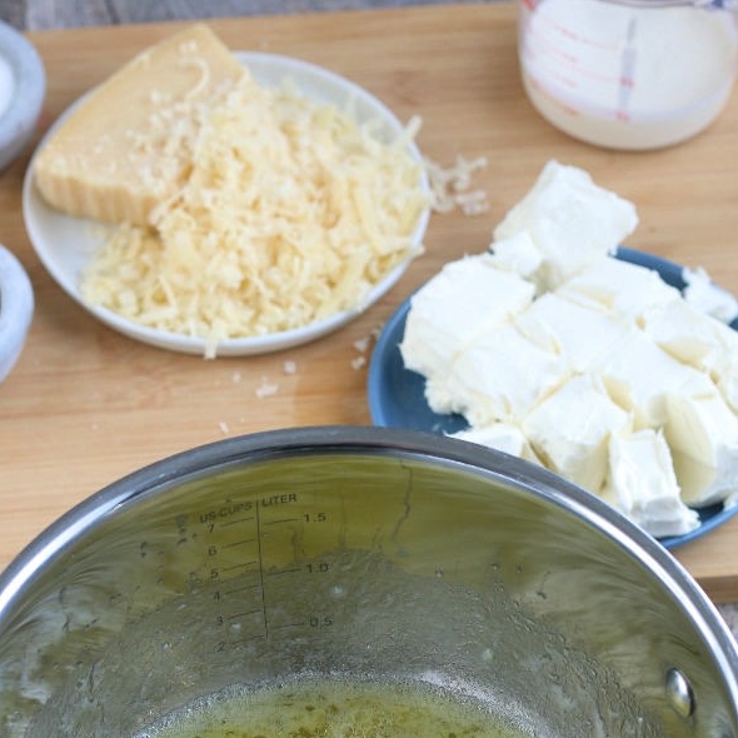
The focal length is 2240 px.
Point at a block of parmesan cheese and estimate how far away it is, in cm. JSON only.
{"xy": [136, 131], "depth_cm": 84.8}
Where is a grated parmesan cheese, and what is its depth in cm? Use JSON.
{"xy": [268, 222], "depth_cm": 82.6}
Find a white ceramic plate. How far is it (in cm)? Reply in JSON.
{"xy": [88, 238], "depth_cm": 85.3}
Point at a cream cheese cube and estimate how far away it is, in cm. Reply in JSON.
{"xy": [568, 222], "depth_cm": 81.6}
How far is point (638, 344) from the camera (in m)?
0.781
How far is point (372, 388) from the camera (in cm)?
80.7
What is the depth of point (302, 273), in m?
0.826
